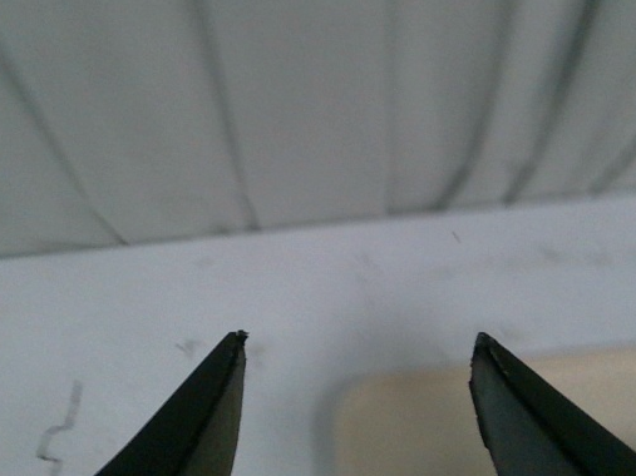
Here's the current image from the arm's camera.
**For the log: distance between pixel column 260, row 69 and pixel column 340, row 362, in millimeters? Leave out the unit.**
205

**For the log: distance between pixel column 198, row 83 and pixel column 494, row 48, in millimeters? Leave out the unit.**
183

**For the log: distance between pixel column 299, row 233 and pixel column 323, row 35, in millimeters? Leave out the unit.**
202

